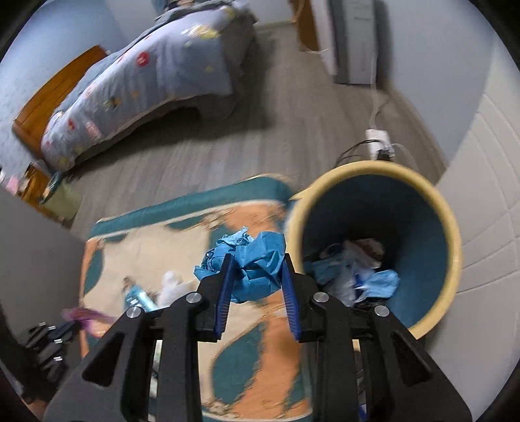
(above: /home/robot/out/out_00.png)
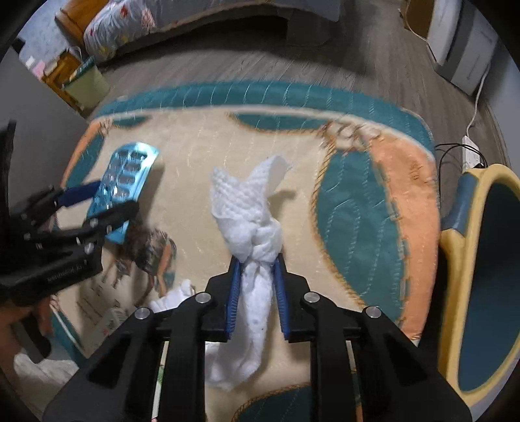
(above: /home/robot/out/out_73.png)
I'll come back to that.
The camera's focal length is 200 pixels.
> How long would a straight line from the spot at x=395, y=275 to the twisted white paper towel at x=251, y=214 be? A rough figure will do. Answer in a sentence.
The direct distance between the spot at x=395, y=275 and the twisted white paper towel at x=251, y=214 works out to 104 millimetres.
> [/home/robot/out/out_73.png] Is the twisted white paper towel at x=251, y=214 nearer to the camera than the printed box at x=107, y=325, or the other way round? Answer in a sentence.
Of the two, the printed box at x=107, y=325 and the twisted white paper towel at x=251, y=214, the one nearest the camera is the twisted white paper towel.
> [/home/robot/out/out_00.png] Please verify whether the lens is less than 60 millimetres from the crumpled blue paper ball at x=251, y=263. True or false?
False
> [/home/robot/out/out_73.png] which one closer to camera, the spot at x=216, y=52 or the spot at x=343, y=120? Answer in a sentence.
Of the spot at x=216, y=52 and the spot at x=343, y=120, the one in front from the camera's view is the spot at x=343, y=120.
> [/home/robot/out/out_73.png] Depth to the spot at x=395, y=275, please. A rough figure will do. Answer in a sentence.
The spot at x=395, y=275 is at a depth of 105 millimetres.
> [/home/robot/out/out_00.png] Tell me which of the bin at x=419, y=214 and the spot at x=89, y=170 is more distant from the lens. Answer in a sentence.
Of the bin at x=419, y=214 and the spot at x=89, y=170, the one with the larger depth is the spot at x=89, y=170.
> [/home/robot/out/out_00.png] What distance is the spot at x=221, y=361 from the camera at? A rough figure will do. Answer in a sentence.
The spot at x=221, y=361 appears at a camera distance of 210 millimetres.
